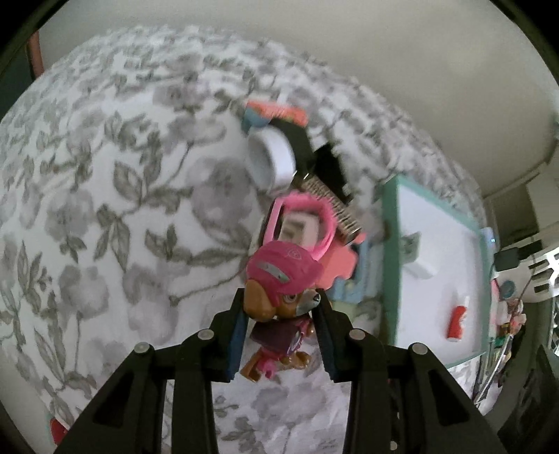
When a scanner sweeps this picture from top to bottom, does it reach the white tape roll earlier than the pink helmet? Format: JSON
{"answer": "yes"}
If the rule is 'grab the white tape roll unless it is closer to the camera than the pink helmet', should the white tape roll be grabbed? Format: JSON
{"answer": "yes"}
If the items were listed from top to bottom as they appear in the image, would the white tape roll come before the pink helmet? Format: JSON
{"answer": "yes"}
Suppose the pink helmet were placed in the white tape roll's spot. Would it appear smaller in the camera image than it does now? Format: JSON
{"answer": "yes"}
